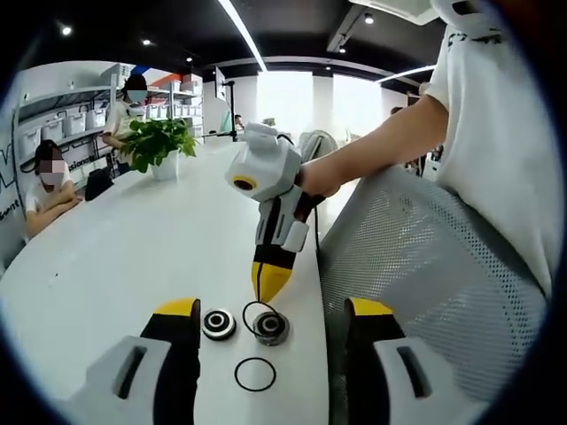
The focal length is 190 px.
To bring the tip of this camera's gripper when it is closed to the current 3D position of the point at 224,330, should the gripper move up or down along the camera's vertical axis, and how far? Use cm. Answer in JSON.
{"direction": "down", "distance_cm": 7.2}

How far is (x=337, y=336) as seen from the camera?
0.192m

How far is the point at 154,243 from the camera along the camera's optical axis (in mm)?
337

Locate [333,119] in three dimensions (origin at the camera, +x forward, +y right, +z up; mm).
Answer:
(4969, 1625, 2895)

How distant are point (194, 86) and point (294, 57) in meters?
2.638

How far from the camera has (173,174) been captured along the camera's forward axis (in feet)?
2.444

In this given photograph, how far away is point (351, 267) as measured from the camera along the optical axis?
0.250 m

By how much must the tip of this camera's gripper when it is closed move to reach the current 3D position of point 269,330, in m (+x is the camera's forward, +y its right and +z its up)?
(0.065, -0.015, -0.070)

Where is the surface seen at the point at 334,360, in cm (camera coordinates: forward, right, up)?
(16.5, 6.5, -17.1)

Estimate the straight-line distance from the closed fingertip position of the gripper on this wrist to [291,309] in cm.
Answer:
13.0

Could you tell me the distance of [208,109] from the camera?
4.605 metres

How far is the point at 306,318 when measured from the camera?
0.702ft

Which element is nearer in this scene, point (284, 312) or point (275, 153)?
point (275, 153)

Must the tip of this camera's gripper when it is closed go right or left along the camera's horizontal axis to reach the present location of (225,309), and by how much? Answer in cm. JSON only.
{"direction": "left", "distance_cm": 7.0}

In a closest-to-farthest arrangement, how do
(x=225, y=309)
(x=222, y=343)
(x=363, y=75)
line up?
(x=222, y=343) < (x=225, y=309) < (x=363, y=75)

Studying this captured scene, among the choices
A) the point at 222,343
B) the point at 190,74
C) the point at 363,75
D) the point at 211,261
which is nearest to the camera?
the point at 222,343

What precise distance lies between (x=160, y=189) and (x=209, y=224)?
15.42 inches

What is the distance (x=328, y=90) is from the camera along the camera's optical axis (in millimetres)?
4582

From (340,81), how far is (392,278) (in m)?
6.158

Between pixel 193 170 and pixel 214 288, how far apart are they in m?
0.754

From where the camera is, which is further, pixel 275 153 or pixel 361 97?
pixel 361 97

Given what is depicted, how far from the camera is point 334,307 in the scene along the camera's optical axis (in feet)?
0.774

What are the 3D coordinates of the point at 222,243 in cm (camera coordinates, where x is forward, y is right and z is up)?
(35.0, -11.1, -5.5)

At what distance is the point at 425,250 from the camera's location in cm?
14.5

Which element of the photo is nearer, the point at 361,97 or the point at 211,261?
the point at 211,261

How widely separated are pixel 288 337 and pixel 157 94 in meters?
3.977

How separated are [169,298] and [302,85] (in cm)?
593.9
